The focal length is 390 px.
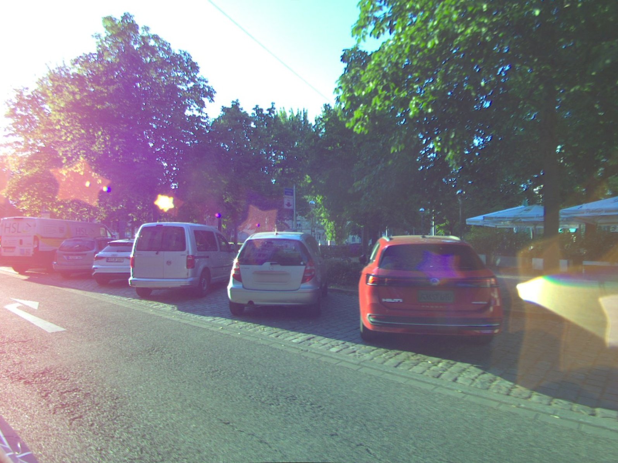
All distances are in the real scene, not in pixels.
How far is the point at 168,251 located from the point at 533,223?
16.4m

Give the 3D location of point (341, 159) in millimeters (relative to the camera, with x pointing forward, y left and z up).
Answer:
(17063, -1440, 3083)

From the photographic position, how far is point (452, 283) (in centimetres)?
451

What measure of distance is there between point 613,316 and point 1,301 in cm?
1308

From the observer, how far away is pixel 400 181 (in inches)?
343

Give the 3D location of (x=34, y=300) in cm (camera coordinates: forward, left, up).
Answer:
(972, 705, -172)

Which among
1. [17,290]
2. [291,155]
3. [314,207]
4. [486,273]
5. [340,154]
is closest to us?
[486,273]

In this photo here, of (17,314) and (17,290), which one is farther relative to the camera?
(17,290)

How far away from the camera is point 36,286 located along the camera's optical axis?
1267cm

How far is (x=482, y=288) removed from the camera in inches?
178

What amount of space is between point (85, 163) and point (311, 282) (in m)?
13.1

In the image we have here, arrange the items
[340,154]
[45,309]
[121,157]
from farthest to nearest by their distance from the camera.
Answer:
1. [121,157]
2. [340,154]
3. [45,309]

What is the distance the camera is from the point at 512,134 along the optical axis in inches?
390

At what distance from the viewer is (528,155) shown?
10.3m

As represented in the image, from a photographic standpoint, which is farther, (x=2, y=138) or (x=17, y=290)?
(x=2, y=138)

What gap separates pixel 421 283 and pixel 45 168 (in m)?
24.3

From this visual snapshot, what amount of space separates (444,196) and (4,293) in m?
12.6

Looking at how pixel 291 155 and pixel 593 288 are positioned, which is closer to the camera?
pixel 593 288

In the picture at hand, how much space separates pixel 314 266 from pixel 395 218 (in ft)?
35.4

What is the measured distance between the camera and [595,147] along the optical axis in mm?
8911

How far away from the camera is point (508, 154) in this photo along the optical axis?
10756 mm

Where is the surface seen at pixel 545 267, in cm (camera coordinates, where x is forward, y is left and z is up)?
(788, -475, -71)

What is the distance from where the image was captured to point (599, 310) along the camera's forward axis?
6949mm
